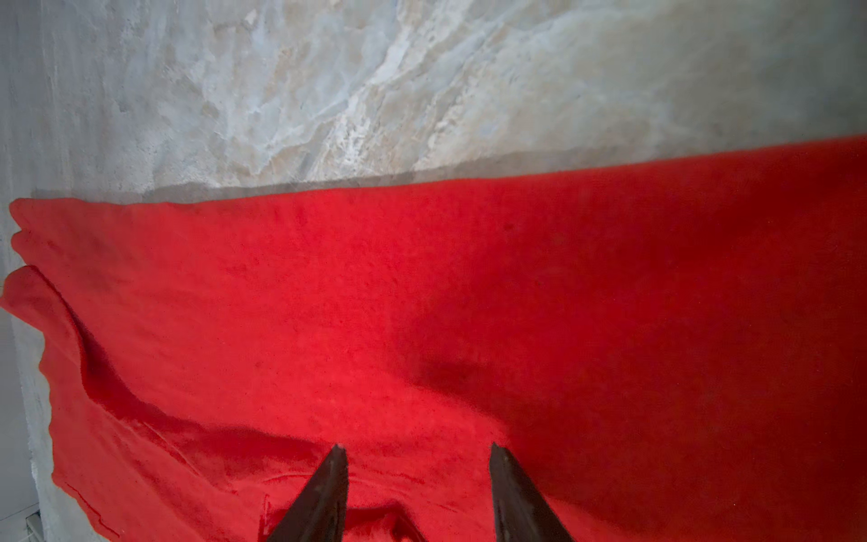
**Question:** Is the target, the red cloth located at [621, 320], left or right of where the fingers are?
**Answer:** right

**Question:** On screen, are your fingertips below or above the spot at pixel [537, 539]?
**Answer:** above

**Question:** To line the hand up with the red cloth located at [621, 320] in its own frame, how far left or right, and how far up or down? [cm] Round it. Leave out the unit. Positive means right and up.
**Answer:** 6, 4

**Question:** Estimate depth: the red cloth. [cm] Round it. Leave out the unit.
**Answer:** 9

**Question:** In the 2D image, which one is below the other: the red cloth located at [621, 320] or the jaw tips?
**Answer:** the jaw tips

